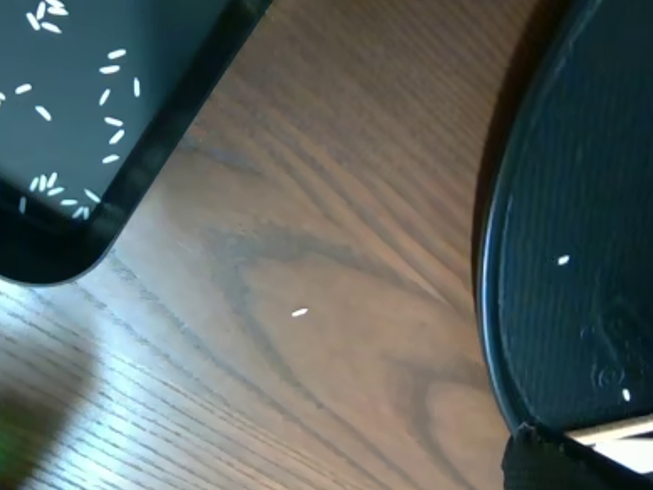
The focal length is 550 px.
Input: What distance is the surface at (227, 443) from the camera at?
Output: 9.8 inches.
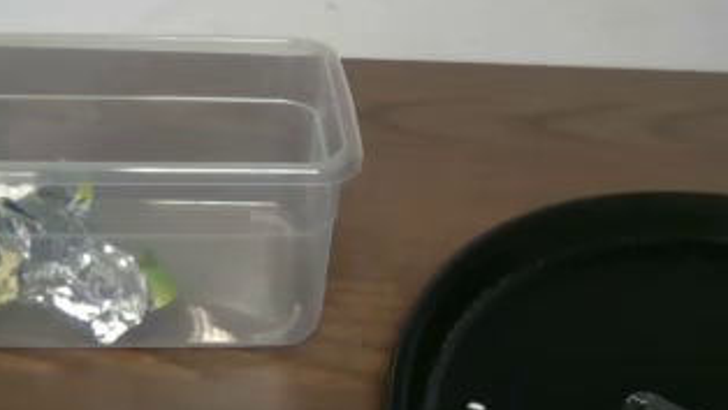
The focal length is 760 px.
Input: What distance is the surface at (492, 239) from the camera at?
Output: 15.0 inches.
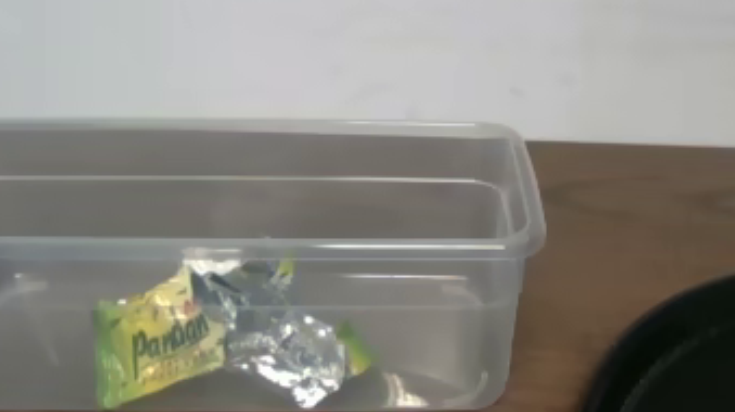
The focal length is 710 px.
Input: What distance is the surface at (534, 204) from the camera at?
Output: 11.7 inches.
